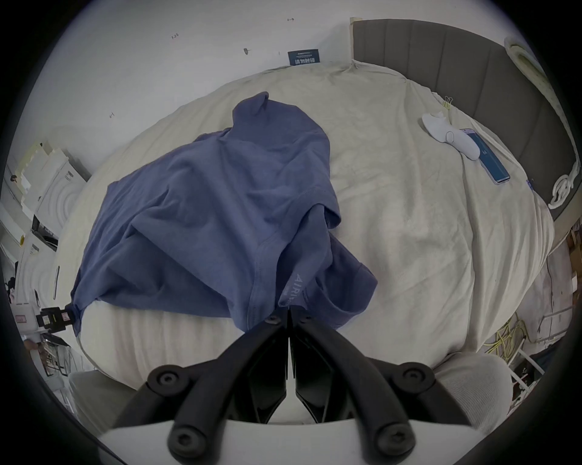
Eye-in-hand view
please estimate depth for the spot at [319, 323]
(1) 6.3 inches
(2) 3.1 inches
(2) 3.1 inches

please estimate depth for the spot at [383, 226]
(1) 1.0 inches
(2) 1.9 inches
(3) 3.4 inches
(4) 6.3 inches
(4) 6.3 inches

please estimate depth for the spot at [346, 229]
(1) 6.5 inches
(2) 4.0 inches
(1) 6.5 inches

please estimate depth for the spot at [360, 197]
(1) 15.1 inches
(2) 32.0 inches
(3) 7.1 inches
(4) 3.3 inches
(3) 7.1 inches

please estimate depth for the spot at [194, 121]
(1) 15.6 inches
(2) 33.8 inches
(1) 15.6 inches

please estimate depth for the spot at [366, 148]
(1) 20.2 inches
(2) 31.2 inches
(3) 8.5 inches
(4) 13.1 inches
(3) 8.5 inches

What's the length of the vector from the spot at [346, 229] to the spot at [366, 148]?
(1) 5.6 inches
(2) 3.4 inches
(1) 5.6 inches

How long would a straight line from the spot at [383, 226] to the spot at [194, 121] be?
(1) 73.8 inches
(2) 22.2 inches
(3) 40.5 inches
(2) 22.2 inches

